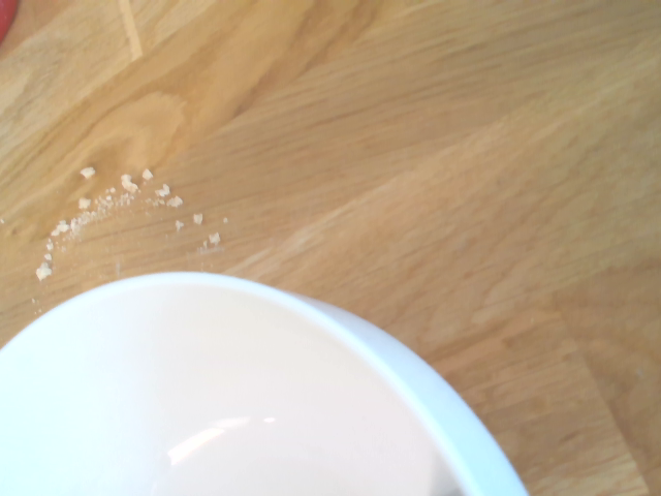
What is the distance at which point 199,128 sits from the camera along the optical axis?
224 mm

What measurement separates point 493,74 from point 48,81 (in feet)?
0.61

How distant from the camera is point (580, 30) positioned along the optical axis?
6.80 inches

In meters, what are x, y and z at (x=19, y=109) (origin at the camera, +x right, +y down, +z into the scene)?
(-0.133, -0.057, 0.268)

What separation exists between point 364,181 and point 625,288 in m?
0.08

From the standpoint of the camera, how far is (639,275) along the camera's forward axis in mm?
153

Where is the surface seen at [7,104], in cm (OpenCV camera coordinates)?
(-14.0, -6.0, 27.2)

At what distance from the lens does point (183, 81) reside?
0.23m

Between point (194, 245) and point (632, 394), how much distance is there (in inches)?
5.45

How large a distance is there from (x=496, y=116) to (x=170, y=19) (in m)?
0.14

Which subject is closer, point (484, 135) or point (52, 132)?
point (484, 135)

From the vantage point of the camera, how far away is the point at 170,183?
22.4cm

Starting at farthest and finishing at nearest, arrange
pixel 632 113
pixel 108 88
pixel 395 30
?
pixel 108 88
pixel 395 30
pixel 632 113

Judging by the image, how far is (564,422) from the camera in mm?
153

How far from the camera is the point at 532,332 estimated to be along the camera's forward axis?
16.1cm

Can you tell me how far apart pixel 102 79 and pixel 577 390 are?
206 mm

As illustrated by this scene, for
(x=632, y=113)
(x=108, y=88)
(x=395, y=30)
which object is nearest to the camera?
(x=632, y=113)

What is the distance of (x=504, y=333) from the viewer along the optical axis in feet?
0.54

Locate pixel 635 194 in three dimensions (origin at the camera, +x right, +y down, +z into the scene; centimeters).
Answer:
(7.6, -1.2, 15.8)

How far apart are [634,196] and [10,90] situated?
24.9 cm

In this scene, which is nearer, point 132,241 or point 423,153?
point 423,153

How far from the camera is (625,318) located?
15.3 centimetres

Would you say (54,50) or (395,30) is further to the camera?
(54,50)
